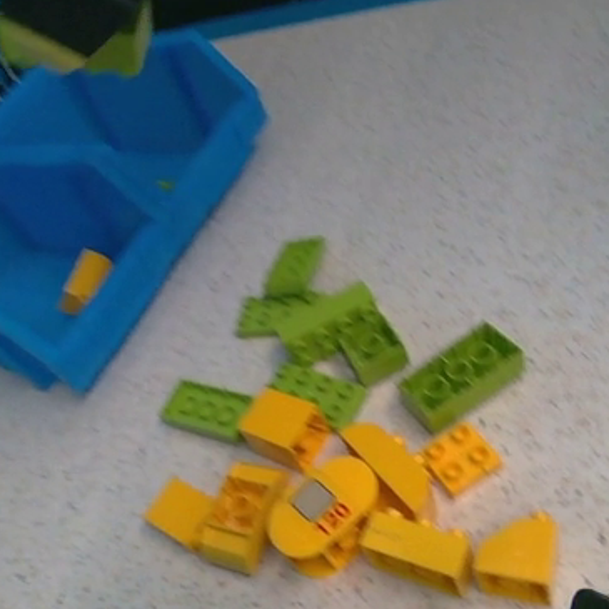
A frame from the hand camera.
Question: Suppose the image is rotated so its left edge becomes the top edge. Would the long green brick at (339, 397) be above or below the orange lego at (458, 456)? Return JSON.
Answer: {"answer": "above"}

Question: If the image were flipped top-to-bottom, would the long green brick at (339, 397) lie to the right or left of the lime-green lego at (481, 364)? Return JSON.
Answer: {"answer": "left"}

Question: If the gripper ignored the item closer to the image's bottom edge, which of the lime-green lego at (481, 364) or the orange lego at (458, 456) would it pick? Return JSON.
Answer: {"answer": "the lime-green lego"}

